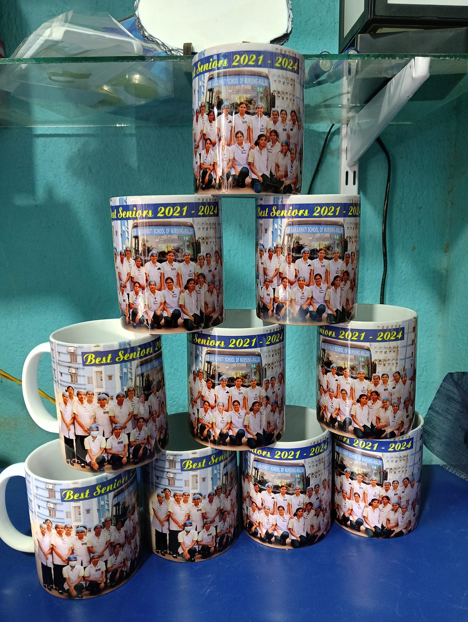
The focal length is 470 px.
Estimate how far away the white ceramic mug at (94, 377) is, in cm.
36.5
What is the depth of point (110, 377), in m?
0.325
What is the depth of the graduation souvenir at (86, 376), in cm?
36.5
